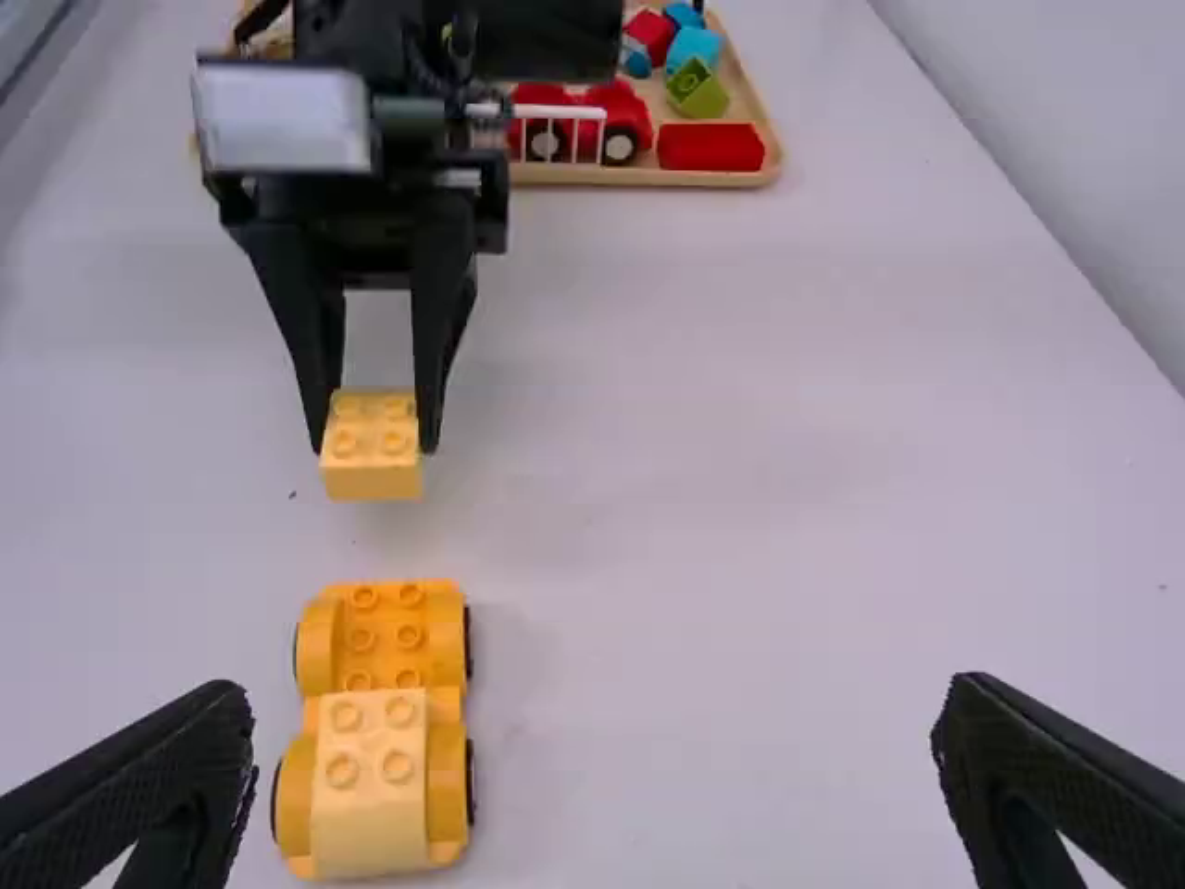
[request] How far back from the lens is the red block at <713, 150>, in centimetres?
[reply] about 46.5 centimetres
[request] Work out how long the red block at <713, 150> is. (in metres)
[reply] about 0.070 metres
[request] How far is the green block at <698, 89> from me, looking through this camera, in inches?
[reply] about 20.0 inches
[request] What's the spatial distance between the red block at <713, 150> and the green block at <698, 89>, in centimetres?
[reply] about 7.6 centimetres
